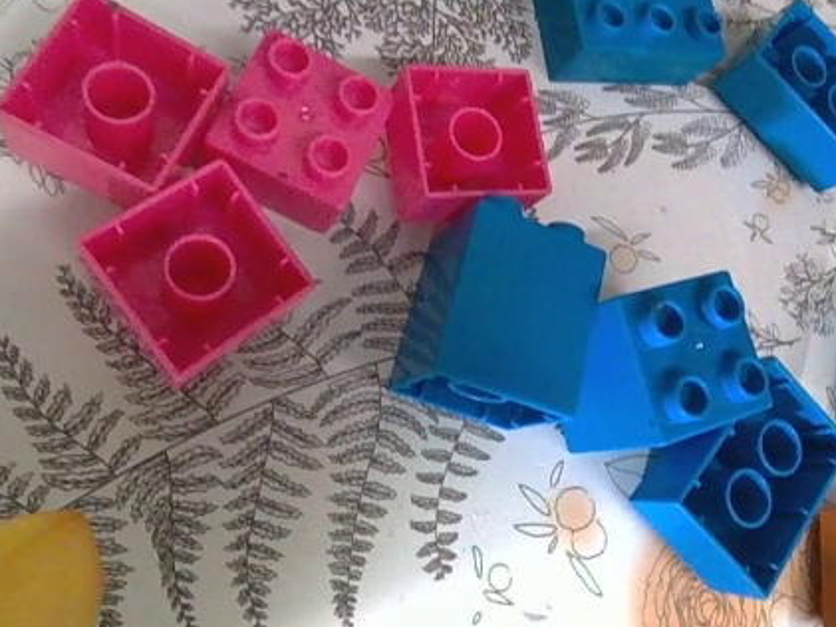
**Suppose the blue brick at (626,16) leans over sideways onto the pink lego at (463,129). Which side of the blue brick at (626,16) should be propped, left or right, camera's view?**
left

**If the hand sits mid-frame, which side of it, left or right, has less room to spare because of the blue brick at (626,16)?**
right

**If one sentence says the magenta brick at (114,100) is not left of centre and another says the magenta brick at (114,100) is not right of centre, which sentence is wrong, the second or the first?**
the first

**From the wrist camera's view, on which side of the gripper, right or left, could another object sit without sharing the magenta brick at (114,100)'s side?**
right

